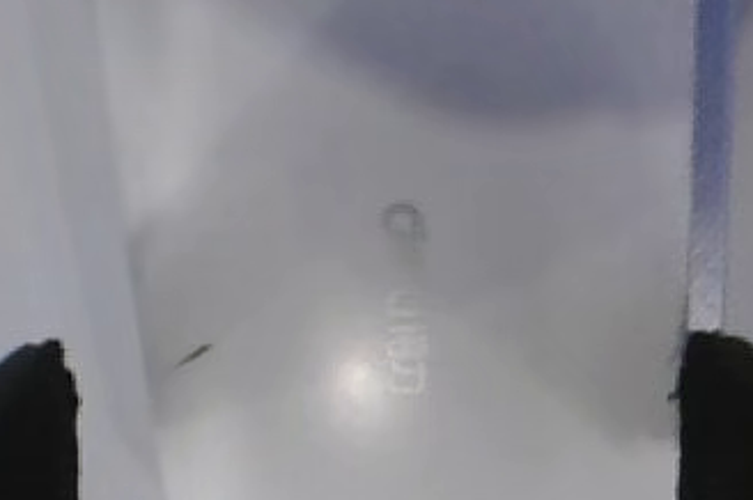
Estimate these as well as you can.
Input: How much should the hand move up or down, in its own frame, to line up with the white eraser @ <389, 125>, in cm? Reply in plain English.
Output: The TCP, moving up or down in the gripper frame to center on the white eraser @ <389, 125>, needs to go 3.0 centimetres up.
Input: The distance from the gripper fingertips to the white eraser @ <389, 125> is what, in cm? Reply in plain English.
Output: Distance from the claw tips to the white eraser @ <389, 125> is estimated at 3.1 centimetres.
